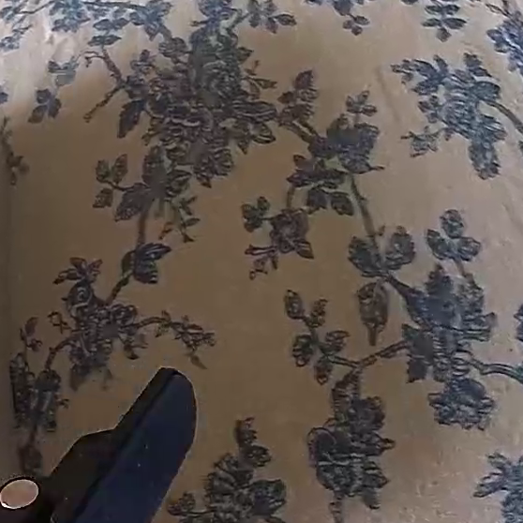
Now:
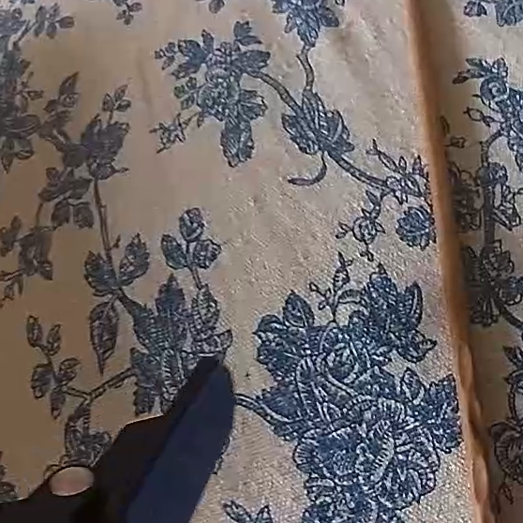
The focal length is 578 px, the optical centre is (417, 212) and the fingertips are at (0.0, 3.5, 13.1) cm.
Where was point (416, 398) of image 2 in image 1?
out of view
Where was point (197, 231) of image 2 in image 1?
[458, 230]
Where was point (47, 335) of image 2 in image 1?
[310, 308]
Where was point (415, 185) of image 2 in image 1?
out of view
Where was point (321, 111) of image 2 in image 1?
out of view
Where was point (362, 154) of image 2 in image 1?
out of view
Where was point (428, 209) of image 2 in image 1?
out of view
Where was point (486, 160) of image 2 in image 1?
out of view
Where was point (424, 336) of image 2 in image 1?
out of view
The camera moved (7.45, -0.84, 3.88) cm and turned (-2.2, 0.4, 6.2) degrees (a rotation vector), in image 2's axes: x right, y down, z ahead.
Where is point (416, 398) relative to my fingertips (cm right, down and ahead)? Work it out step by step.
Same point in image 1: out of view, so can't triangulate
Estimated depth ≈ 13.6 cm
Right of the camera = (x − centre x) × depth / focal length = (416 − 417) × 13.6 / 578 = 0.0 cm
Down from the camera = (y − centre y) × depth / focal length = (398 − 212) × 13.6 / 578 = 4.4 cm
Offset = (right, down, depth) − fingertips = (0.0, 4.4, 13.6) − (0.0, 3.5, 13.1) = (0.0, 0.9, 0.5) cm
Between the fingers? maybe
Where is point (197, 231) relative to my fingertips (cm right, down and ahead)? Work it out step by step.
Same point in image 1: (458, 230)
Lens distortion: large, but it has little effect on this depth
Without the rotation = (458, 230) rotated by (2.2, -0.4, -6.2) degrees = (454, 204)
Shift in x = 454 − 197 = 257 px
Pixels from centre = 454 − 417 = 37 px
Depth = (focal length × move right − pixels from centre × move ahead) / shift = (578 × 7.45 − 37 × 3.88) / 257 = (4306.1 − 143.56) / 257 = 4162.54 / 257 = 16.2 cm
Right of the camera ≈ -6.5 cm
Down from the camera ≈ 0.6 cm
Offset = (right, down, depth) − fingertips = (-6.5, 0.6, 16.2) − (0.0, 3.5, 13.1) = (-6.5, -2.9, 3.1) cm
Between the fingers? no
